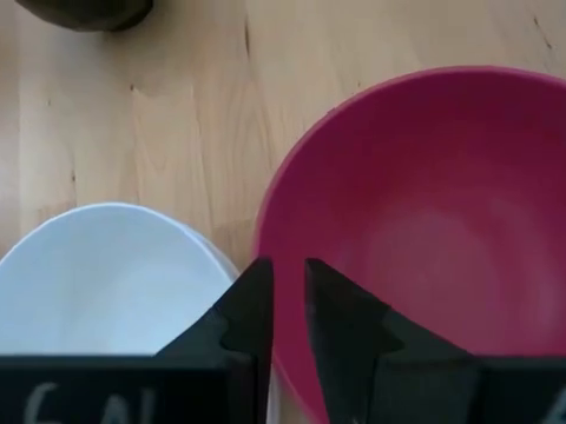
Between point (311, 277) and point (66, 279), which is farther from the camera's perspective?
point (66, 279)

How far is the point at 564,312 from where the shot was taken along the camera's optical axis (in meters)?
0.170

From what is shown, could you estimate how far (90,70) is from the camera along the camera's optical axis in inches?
10.74

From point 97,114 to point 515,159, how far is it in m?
0.255

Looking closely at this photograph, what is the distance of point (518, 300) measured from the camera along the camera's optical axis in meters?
0.182

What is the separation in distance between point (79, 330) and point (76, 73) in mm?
188

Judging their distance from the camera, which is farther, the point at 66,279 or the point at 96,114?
the point at 96,114

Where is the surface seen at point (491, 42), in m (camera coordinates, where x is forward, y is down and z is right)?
(0.227, -0.098, 0.120)

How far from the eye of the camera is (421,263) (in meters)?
0.197

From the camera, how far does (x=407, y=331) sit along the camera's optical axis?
0.065 meters

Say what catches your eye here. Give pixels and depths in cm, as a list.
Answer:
- white bowl (94, 283): 20.6 cm

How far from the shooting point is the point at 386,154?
0.180 metres

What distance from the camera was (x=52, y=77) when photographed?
278 millimetres

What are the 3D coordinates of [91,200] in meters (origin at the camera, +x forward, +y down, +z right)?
(0.247, -0.008, -0.129)

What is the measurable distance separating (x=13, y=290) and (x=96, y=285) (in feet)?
0.130

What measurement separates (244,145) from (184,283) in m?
0.092

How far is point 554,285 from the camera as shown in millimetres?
174

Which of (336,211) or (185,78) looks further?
(185,78)
